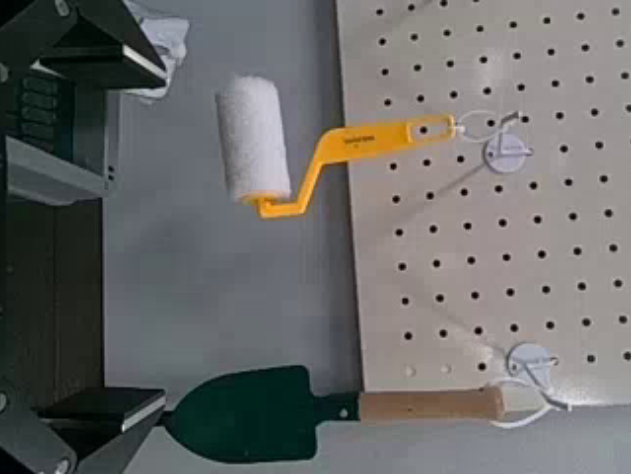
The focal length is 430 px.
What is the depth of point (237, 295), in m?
0.41
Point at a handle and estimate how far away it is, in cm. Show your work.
Location: (462, 403)
Edge pixels: (359, 403), (501, 403)
Size in pixels = 501 - 359 = 142 px
Physical size ~ 8.7 cm
Depth = focal length * physical size / size in pixels = 430 * 8.7 / 142 = 26.3 cm
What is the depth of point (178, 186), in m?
0.42
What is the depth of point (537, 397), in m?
0.34
